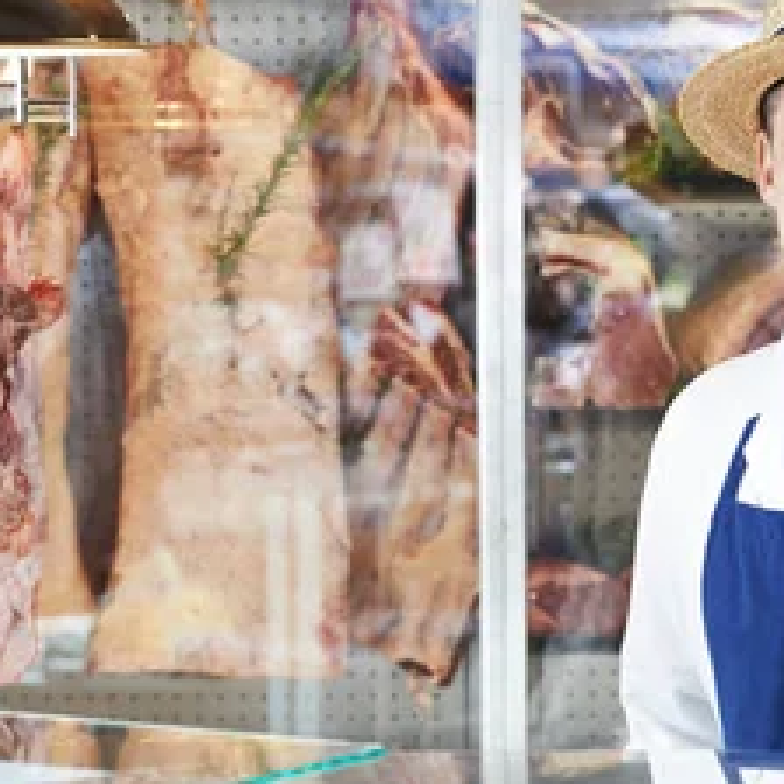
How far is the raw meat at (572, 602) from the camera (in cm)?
539.8
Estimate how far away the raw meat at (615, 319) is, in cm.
533.6
